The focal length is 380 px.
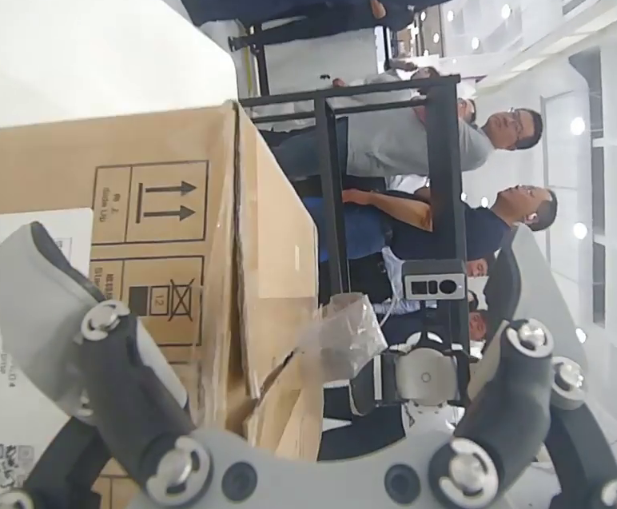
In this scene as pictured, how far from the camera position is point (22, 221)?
15.6 centimetres

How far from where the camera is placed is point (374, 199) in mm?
1477

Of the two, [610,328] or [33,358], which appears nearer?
[33,358]

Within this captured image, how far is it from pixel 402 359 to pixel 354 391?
0.187ft

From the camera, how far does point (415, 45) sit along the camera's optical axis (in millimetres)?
5642

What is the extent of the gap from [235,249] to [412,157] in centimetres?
154.0

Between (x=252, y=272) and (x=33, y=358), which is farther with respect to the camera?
(x=252, y=272)

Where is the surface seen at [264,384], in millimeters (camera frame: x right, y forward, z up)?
(-18, 167, -54)

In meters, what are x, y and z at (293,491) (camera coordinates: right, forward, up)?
(-0.002, 0.059, -0.034)

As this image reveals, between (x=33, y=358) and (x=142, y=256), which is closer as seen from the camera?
(x=33, y=358)

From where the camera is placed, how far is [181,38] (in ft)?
1.50

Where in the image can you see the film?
(342, 336)

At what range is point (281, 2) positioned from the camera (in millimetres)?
1797

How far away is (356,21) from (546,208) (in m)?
1.44

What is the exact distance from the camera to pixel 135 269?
149 mm

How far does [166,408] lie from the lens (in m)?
0.07

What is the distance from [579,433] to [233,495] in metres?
0.07

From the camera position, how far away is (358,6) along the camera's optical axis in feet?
6.29
